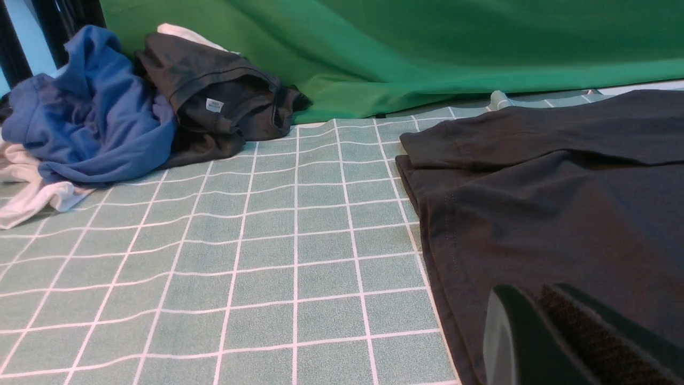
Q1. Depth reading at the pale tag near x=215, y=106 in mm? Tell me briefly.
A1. Roughly 552 millimeters from the viewpoint.

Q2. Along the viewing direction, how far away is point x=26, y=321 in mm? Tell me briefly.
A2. I'd estimate 354 millimeters.

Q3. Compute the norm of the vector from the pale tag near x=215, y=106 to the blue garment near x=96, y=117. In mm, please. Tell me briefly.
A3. approx 127 millimeters

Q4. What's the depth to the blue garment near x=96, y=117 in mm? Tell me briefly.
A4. That's 533 millimeters.

